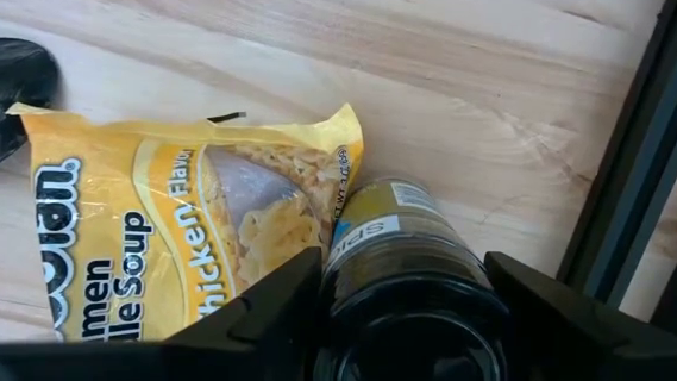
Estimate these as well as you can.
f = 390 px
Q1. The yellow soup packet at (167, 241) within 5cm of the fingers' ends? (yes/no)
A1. No.

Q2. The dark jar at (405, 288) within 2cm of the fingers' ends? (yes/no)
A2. No.

